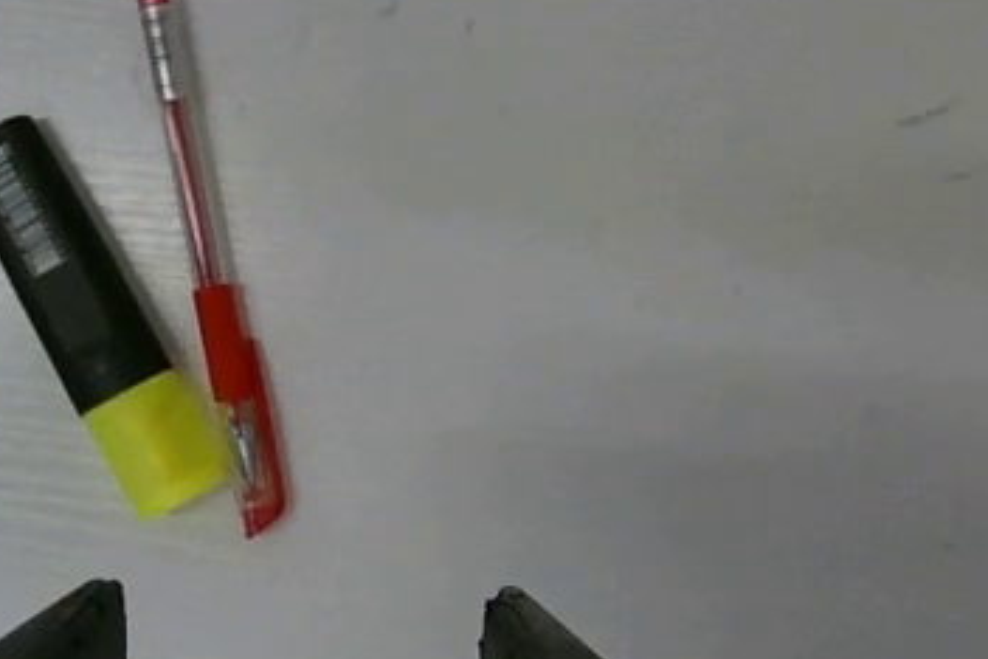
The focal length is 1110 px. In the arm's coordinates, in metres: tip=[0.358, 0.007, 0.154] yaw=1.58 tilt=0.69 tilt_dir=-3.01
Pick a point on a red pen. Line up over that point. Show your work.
Red pen: at (235, 356)
Spot straight below the gripper: (379, 443)
Gap right in the image ≈ -0.036 m
Gap up in the image ≈ 0.022 m
Image right, in the arm's axes = (cos(yaw), sin(yaw)) = (cos(1.58), sin(1.58)) = (-0.009, 1.000)
Image up, in the arm's axes = (-sin(yaw), cos(yaw)) = (-1.000, -0.009)
Move = gap right × image right + gap up × image up = -0.036 × (-0.009, 1.000) + 0.022 × (-1.000, -0.009) = (-0.022, -0.036) m
New position = tip + move = (0.358, 0.007) + (-0.022, -0.036) = (0.336, -0.029) m
Distance to move = √((-0.022)² + (-0.036)²) = 0.042 m
Lined up before the move (within 0.02 m)? 0.042 ≥ 0.02, so no
